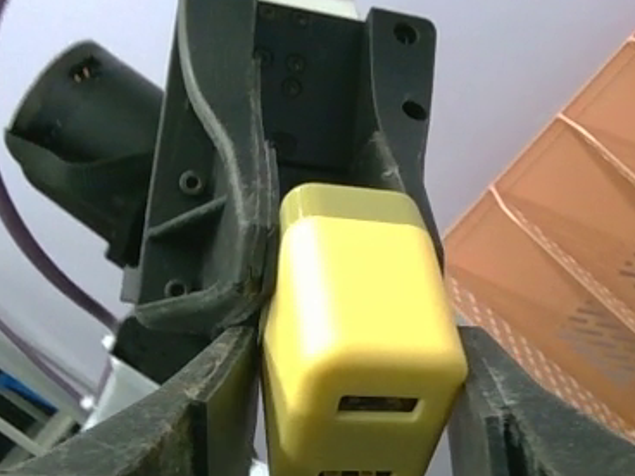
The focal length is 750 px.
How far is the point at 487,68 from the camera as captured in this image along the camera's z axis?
25.85 inches

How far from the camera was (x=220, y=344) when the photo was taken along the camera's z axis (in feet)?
0.437

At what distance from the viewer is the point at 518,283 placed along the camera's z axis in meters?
0.643

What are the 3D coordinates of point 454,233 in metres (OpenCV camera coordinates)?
(0.119, -0.004, 0.635)

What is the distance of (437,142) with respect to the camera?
0.682m

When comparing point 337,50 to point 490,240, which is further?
point 490,240

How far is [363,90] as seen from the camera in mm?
214

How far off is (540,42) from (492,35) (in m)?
0.043

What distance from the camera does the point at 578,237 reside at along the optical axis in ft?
2.042

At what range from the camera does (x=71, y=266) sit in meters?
0.694

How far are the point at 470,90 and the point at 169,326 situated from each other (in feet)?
1.741

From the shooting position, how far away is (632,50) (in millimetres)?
574

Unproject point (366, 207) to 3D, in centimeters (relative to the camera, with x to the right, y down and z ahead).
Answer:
(0.9, -0.5, 13.6)

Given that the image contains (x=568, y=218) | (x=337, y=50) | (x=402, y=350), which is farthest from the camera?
(x=568, y=218)

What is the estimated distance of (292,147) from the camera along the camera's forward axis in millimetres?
222

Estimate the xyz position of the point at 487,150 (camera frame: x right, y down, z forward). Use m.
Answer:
(0.157, -0.080, 0.678)

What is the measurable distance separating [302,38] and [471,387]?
145 mm

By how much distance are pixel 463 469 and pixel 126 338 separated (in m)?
0.273

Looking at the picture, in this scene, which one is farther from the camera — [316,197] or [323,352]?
[316,197]

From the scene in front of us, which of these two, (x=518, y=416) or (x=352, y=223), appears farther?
(x=352, y=223)

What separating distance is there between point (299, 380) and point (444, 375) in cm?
2.2

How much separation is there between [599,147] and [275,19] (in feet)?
1.403

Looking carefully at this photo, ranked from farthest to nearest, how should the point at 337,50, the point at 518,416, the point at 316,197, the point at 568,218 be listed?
the point at 568,218, the point at 337,50, the point at 316,197, the point at 518,416
